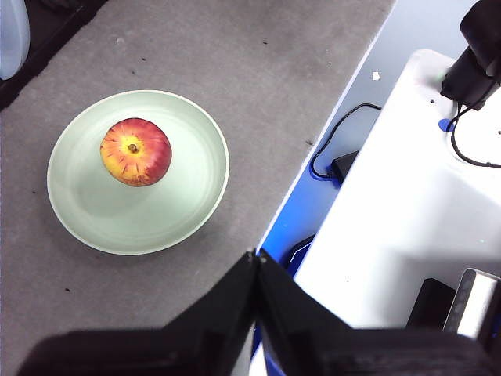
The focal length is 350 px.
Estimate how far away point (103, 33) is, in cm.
48.8
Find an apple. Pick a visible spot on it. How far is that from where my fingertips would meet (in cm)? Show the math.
Where the fingertips would meet: pixel (256, 260), depth: about 13.3 cm
Apple: pixel (136, 150), depth: about 36.1 cm
Ahead = object depth - fingertip depth = 36.1 - 13.3 = 22.8 cm
Right of the fingertips: about -12.1 cm
Down from the fingertips: about -6.5 cm
Straight-line distance = sqrt(ahead^2 + right^2 + down^2) = sqrt(22.8^2 + (-12.1)^2 + (-6.5)^2) = 26.6 cm
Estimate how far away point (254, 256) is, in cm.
12.2
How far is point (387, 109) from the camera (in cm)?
46.0
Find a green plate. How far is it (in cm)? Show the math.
Position in the image: (119, 218)
Opposite edges: (48, 172), (228, 172)
Span in the image = 228 - 48 = 180 px
Actual span: about 19.8 cm
Distance = focal length * actual span / span in the image = 350 * 19.8 / 180 = 38.5 cm
